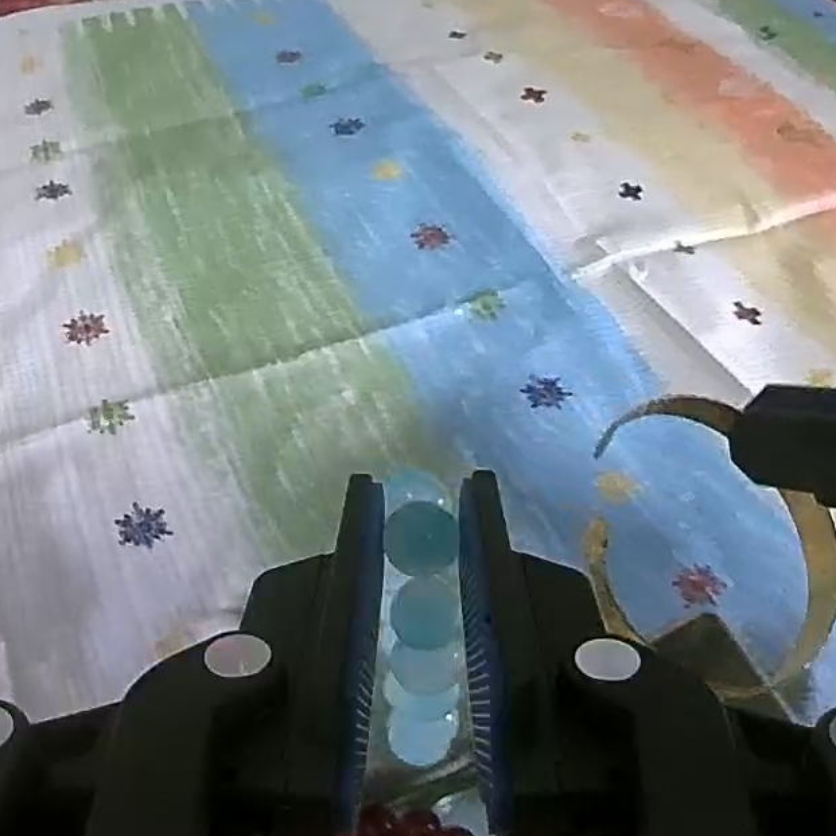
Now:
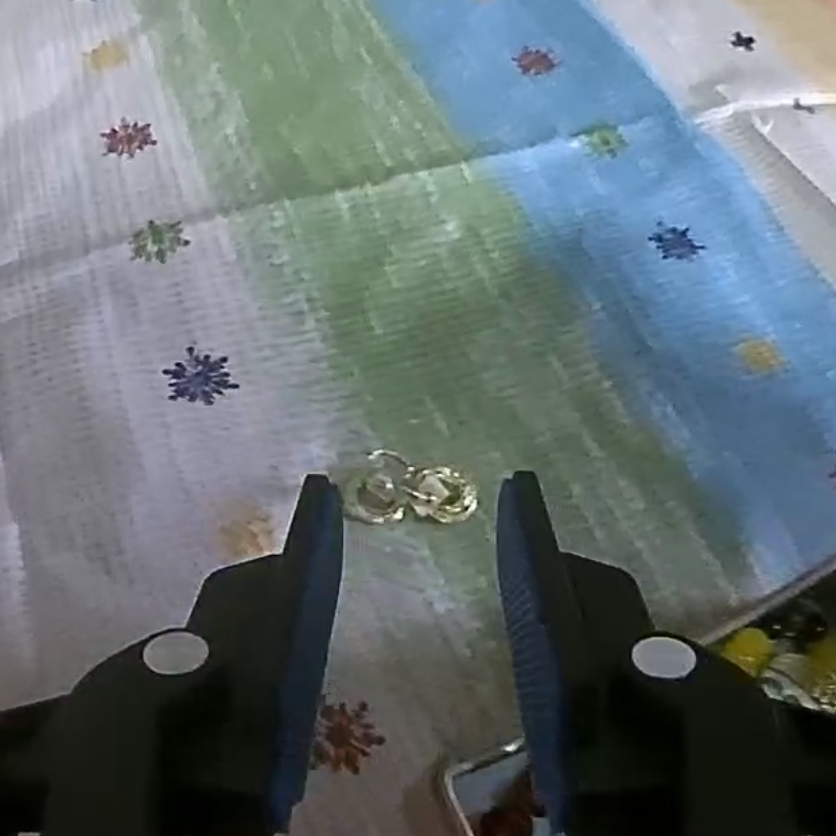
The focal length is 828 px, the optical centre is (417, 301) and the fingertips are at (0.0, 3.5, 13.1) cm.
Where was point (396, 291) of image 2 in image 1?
[301, 452]
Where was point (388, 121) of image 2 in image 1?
[300, 303]
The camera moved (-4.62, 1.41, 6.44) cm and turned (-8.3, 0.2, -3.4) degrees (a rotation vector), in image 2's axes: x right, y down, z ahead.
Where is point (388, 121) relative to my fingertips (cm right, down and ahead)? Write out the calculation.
Match in image 1: (300, 303)
Lens distortion: small
Corrected for the turn = (300, 303) rotated by (8.3, -0.2, 3.4) degrees = (299, 175)
Disparity in x = 299 - 388 = -89 px
Pixels from centre = 299 - 417 = -118 px
Depth = (focal length · move right - pixels from centre · move ahead) / disparity = (828 · (-4.62) - (-118) · 6.44) / (-89) = (-3825.36 - (-759.92)) / (-89) = -3065.44 / (-89) = 34.4 cm
Right of the camera = (x - centre x) · depth / focal length = (388 - 417) · 34.4 / 828 = -1.2 cm
Down from the camera = (y - centre y) · depth / focal length = (121 - 301) · 34.4 / 828 = -7.5 cm
Offset = (right, down, depth) - fingertips = (-1.2, -7.5, 34.4) - (0.0, 3.5, 13.1) = (-1.2, -11.0, 21.3) cm
Between the fingers? no
